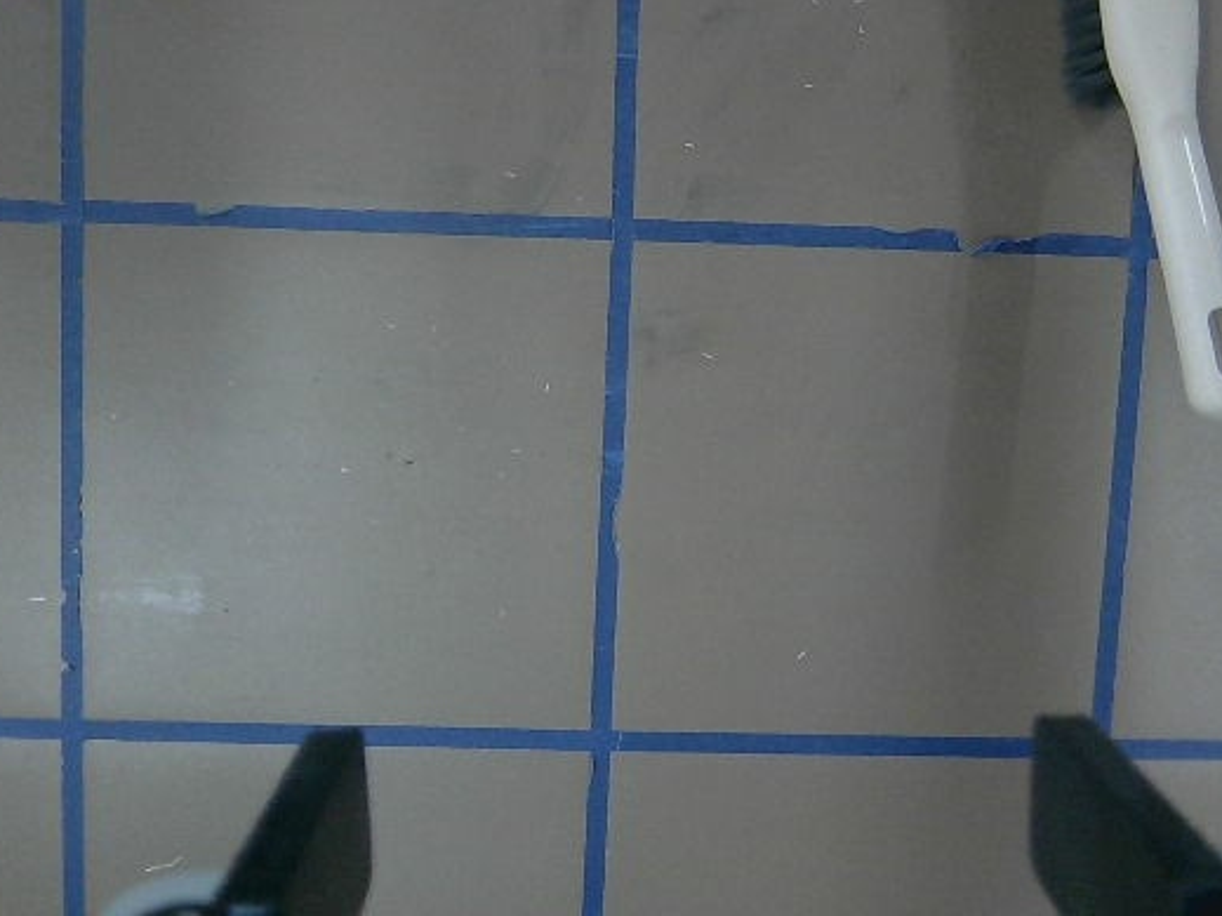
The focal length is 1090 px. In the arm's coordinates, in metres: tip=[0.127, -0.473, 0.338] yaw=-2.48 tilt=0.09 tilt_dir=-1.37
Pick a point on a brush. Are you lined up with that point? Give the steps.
Brush: pixel (1159, 48)
Going straight down, the gripper lands at: (613, 466)
Offset right in the image: about 0.220 m
Offset up in the image: about 0.170 m
Image right, in the arm's axes = (cos(yaw), sin(yaw)) = (cos(-2.48), sin(-2.48)) = (-0.789, -0.614)
Image up, in the arm's axes = (-sin(yaw), cos(yaw)) = (0.614, -0.789)
Move = offset right * image right + offset up * image up = 0.220 * (-0.789, -0.614) + 0.170 * (0.614, -0.789) = (-0.069, -0.269) m
Target = tip + move = (0.127, -0.473) + (-0.069, -0.269) = (0.058, -0.742) m
Length of the move = sqrt((-0.069)^2 + (-0.269)^2) = 0.278 m
Lined up (within 0.02 m)? 0.278 >= 0.02, so no
